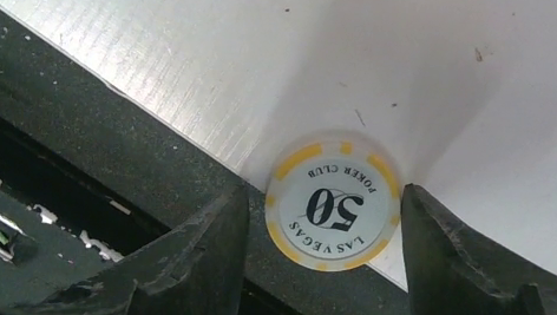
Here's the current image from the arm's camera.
the camera and point (x=433, y=79) less than 20 centimetres apart?

Yes

Let me know the depth of point (x=218, y=131). Report lengths in cm.

14.6

what is distance between point (x=513, y=91) and point (x=463, y=161)
Report lengths in cm.

2.5

How far does the camera sit from point (x=240, y=189) in cm?

15.0

How far does point (x=463, y=161) lie from the point of view of this shot in cm?

14.5

What's the camera-distance offset of point (x=256, y=308) beyond point (x=513, y=91) in cm?

3.9

How far back from the lens is point (x=263, y=172) in cm?

14.9

